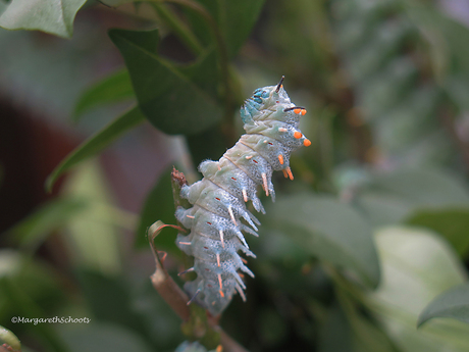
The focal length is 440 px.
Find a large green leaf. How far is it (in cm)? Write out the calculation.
Position in the image: (328, 233)
Endpoints: (277, 200), (378, 264)
Size in the image = √((378 − 277)² + (264 − 200)²) = 120 px
Physical size ≈ 5.1 cm
Depth = focal length × physical size / size in the image = 440 × 5.1 / 120 = 18.7 cm
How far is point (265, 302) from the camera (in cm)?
25.9
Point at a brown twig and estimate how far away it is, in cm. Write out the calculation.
Position in the image: (166, 279)
Endpoints: (152, 224), (183, 319)
Size in the image = √((183 − 152)² + (319 − 224)²) = 100 px
Physical size ≈ 3.0 cm
Depth = focal length × physical size / size in the image = 440 × 3.0 / 100 = 13.2 cm
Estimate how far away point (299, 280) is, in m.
0.220
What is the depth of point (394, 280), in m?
0.219
